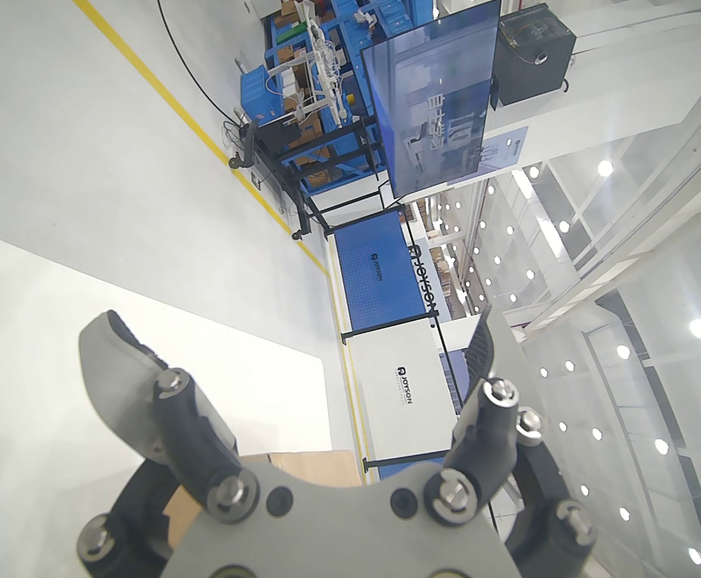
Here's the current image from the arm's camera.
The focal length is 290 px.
Operator: Which one is more distant from the lens: point (256, 572) or point (549, 243)?
Robot: point (549, 243)
Operator: Point (500, 275) is how far from the camera? (Unit: centimetres) A rough figure will do. Just the number.
Robot: 617
Operator: Point (624, 428) — depth? (Unit: centimetres) A rough figure will do. Just the number.
Robot: 434
Operator: Give the depth of point (610, 147) relative to the camera. (Unit: centimetres) A rough figure will do. Just the number.
Robot: 374
